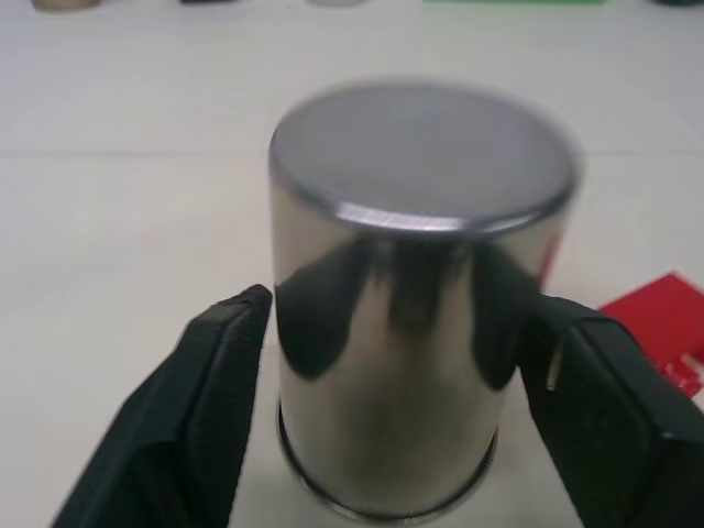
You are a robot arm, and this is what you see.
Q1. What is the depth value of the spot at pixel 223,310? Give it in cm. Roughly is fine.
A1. approximately 8 centimetres

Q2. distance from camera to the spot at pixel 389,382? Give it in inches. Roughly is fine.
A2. approximately 3 inches

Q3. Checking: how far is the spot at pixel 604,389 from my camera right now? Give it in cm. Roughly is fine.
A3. approximately 6 centimetres

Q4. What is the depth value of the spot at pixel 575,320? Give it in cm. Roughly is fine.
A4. approximately 7 centimetres

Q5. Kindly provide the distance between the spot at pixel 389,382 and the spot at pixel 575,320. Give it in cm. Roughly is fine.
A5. approximately 3 centimetres

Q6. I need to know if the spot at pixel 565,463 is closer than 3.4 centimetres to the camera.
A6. no

